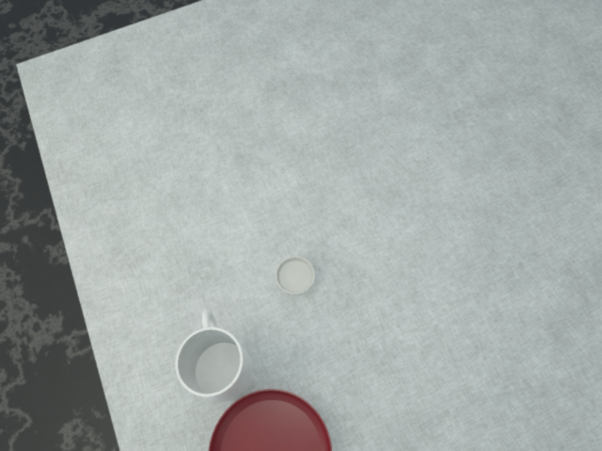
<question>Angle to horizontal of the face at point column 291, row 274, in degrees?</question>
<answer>0°.</answer>
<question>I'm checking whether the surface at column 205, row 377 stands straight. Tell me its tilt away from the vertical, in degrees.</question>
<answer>90°.</answer>
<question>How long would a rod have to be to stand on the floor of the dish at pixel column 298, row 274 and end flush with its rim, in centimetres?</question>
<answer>0.8 centimetres.</answer>
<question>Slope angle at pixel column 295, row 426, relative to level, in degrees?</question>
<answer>0°.</answer>
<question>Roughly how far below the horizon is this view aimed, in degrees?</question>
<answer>67°.</answer>
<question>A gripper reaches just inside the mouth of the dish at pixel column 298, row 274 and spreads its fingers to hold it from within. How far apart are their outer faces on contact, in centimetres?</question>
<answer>5.9 centimetres.</answer>
